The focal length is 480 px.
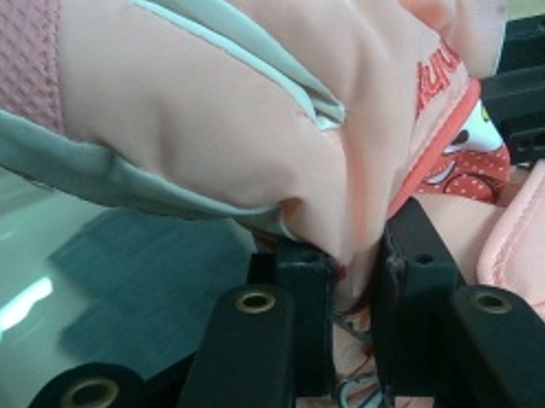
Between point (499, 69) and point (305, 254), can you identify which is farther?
point (499, 69)

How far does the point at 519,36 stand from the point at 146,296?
22.8 centimetres

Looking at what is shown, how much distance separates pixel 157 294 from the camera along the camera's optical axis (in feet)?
0.923

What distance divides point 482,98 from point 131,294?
23.2cm

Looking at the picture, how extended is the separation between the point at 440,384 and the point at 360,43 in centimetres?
5.6

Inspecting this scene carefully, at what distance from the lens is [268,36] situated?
2.94 inches

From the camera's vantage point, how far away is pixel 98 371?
6.2 cm

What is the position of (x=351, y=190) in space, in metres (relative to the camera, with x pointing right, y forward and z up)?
(0.014, 0.083, 0.002)

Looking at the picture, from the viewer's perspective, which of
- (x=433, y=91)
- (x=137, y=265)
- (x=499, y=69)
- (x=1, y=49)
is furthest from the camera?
(x=137, y=265)

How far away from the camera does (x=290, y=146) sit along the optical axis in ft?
0.247

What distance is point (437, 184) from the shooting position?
101mm

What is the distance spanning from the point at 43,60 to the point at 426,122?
2.49 inches

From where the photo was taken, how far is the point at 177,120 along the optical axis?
0.070 metres

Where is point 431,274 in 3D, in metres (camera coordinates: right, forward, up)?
(0.025, 0.074, -0.011)

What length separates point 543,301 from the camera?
3.20 inches

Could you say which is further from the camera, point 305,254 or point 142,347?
point 142,347

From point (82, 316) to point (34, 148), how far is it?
0.217m

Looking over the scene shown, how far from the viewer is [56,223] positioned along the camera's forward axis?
28.7 centimetres

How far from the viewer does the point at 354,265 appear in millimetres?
88

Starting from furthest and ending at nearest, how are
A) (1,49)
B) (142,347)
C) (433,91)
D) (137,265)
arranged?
(137,265), (142,347), (433,91), (1,49)

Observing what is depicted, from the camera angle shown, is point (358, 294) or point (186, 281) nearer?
point (358, 294)

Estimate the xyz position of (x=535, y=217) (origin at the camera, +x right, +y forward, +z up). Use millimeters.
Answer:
(52, 92, -3)

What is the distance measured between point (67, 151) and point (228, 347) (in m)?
0.036
